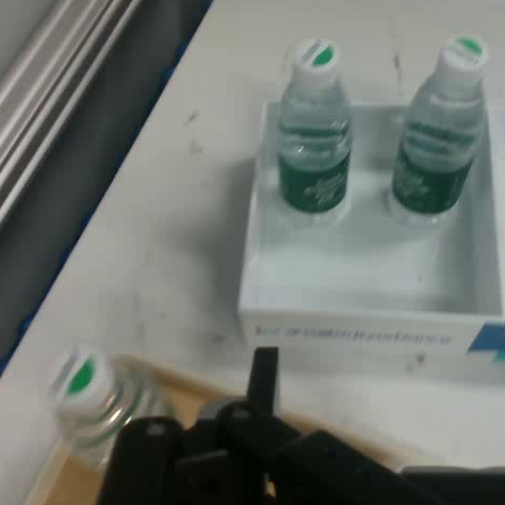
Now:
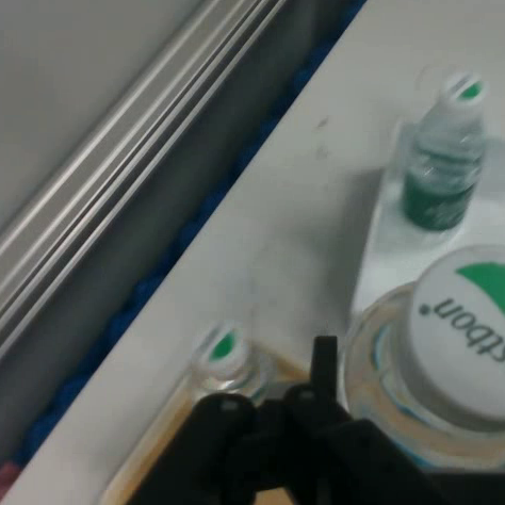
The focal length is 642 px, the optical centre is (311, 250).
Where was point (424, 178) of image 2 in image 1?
[296, 158]
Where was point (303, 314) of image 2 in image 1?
[196, 321]
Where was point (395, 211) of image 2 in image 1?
[278, 197]
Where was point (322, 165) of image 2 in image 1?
[196, 161]
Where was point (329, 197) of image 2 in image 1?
[208, 194]
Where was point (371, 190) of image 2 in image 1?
[250, 179]
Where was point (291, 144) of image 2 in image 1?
[160, 144]
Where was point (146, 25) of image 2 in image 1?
out of view
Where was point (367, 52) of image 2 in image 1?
[227, 38]
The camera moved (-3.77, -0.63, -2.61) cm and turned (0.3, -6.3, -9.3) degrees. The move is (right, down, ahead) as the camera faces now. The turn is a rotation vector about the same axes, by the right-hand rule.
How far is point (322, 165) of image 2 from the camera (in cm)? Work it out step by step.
Same point in image 1: (196, 161)
Lens distortion: small
Without the rotation = (196, 161) rotated by (-0.3, 6.3, 9.3) degrees = (283, 154)
Parallax in x = 283 - 322 = -39 px
Pixels from centre = 283 - 311 = -28 px
Depth = (focal length * move right - pixels from centre * move ahead) / parallax = (642 * (-3.77) - (-28) * (-2.61)) / (-39) = (-2420.34 - 73.08) / (-39) = -2493.42 / (-39) = 63.9 cm
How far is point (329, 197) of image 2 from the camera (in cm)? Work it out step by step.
Same point in image 1: (208, 194)
Lens distortion: small
Without the rotation = (208, 194) rotated by (-0.3, 6.3, 9.3) degrees = (289, 188)
Parallax in x = 289 - 329 = -40 px
Pixels from centre = 289 - 311 = -22 px
Depth = (focal length * move right - pixels from centre * move ahead) / parallax = (642 * (-3.77) - (-22) * (-2.61)) / (-40) = (-2420.34 - 57.42) / (-40) = -2477.76 / (-40) = 61.9 cm
